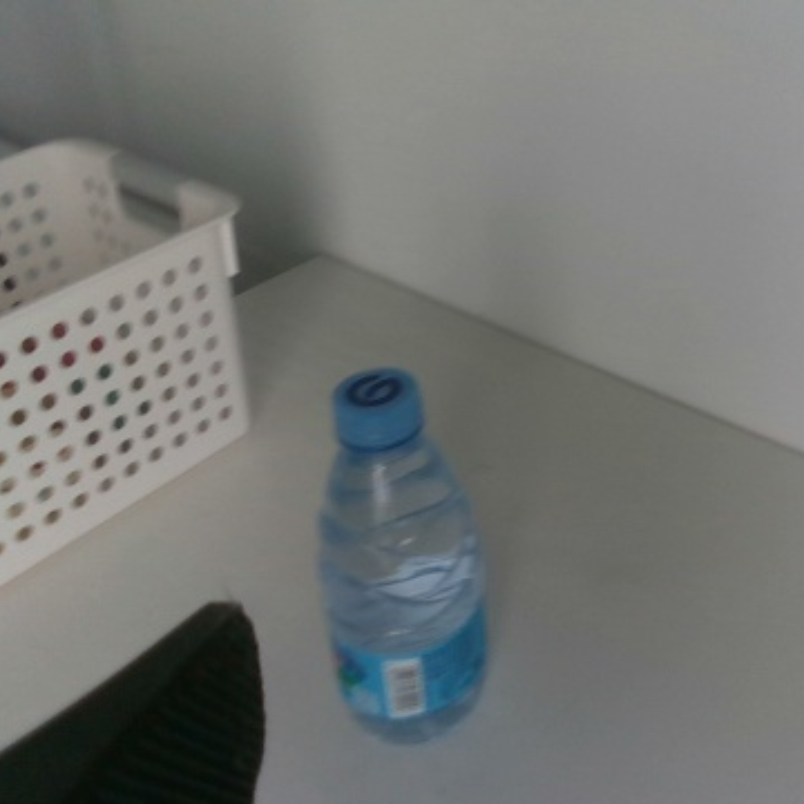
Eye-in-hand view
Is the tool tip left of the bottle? no
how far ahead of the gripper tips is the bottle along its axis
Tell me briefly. Around 0.227 m forward.
